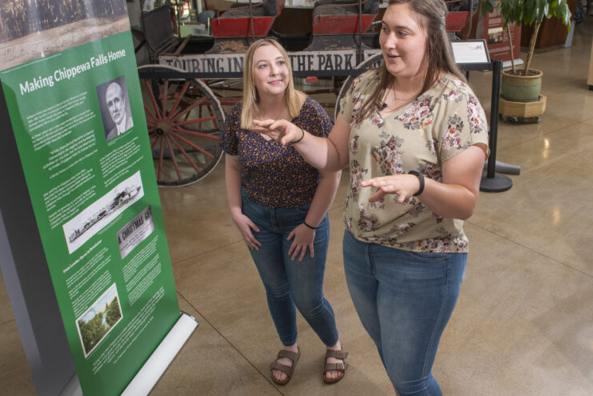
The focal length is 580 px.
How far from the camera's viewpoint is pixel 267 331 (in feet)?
10.4

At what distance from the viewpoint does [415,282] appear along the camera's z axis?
70.0 inches

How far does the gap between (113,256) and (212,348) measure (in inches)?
32.4

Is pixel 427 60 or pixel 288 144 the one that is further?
pixel 288 144

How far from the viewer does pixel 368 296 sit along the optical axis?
1977 mm

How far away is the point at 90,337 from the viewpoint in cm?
242

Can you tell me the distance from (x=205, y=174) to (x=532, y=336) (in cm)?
301

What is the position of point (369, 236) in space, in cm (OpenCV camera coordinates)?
(23, 12, 181)

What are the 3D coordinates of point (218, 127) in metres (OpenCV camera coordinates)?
(-0.67, -0.61, 5.08)

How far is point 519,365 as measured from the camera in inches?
110

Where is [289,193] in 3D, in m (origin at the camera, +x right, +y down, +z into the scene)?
(-0.03, -0.02, 2.26)

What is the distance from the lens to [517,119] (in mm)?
6327

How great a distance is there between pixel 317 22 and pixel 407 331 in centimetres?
359

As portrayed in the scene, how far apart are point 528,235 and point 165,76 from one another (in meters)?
3.11

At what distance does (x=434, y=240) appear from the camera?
1.76 meters

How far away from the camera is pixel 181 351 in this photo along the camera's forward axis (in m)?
3.07

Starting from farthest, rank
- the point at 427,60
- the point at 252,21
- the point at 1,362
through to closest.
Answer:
the point at 252,21, the point at 1,362, the point at 427,60

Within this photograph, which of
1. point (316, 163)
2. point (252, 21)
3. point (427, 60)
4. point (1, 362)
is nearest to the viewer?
point (427, 60)

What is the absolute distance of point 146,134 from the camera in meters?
2.71

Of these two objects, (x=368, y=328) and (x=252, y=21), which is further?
(x=252, y=21)

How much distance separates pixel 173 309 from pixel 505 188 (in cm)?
286

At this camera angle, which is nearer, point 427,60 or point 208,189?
point 427,60

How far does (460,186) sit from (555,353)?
1759mm
